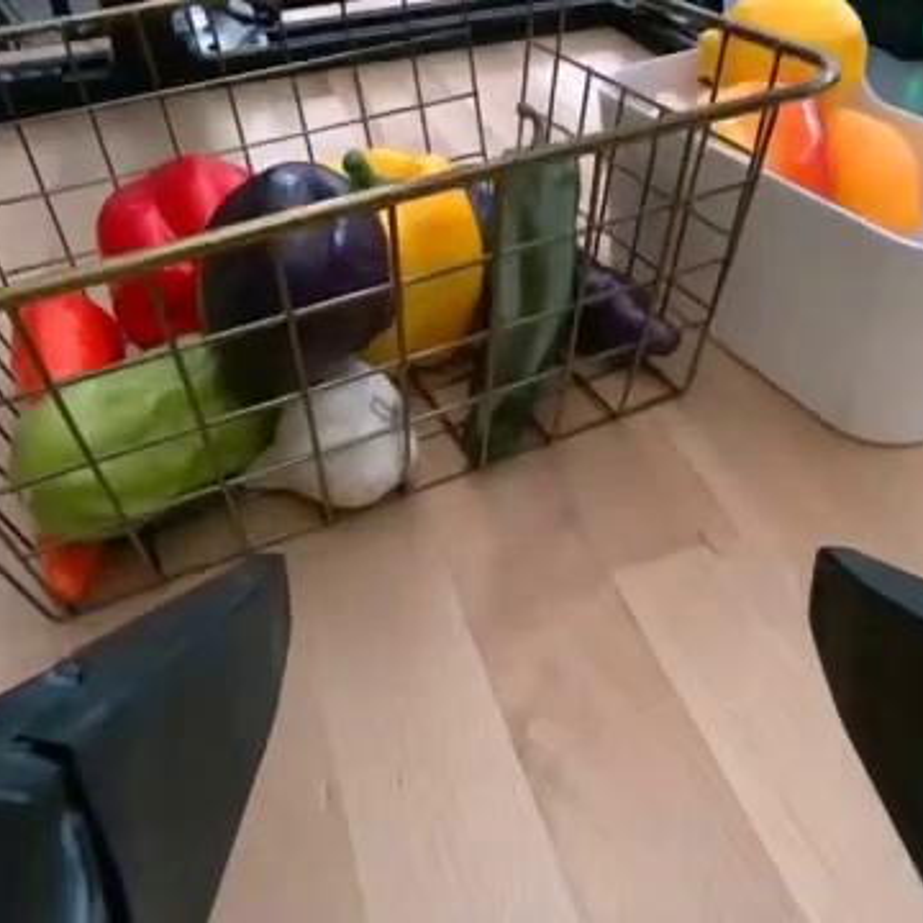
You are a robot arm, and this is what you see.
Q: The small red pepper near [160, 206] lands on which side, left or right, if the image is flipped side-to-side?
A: right
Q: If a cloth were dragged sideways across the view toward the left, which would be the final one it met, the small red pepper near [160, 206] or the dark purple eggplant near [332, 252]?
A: the small red pepper
